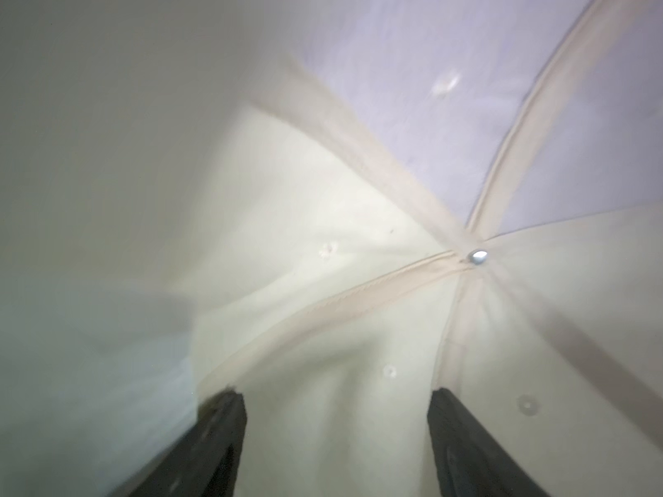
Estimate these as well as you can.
If I drew a straight line from the point at [461, 416] to the point at [229, 441], how long would it be?
1) 47 mm 2) 22 mm 3) 69 mm 4) 32 mm
3) 69 mm
What is the distance between the camera and the point at [479, 457]?
1) 65 mm 2) 139 mm 3) 31 mm 4) 14 mm
1) 65 mm
Please tell me the depth of the point at [229, 441] as seen from the camera.
1) 86 mm 2) 34 mm 3) 54 mm
1) 86 mm
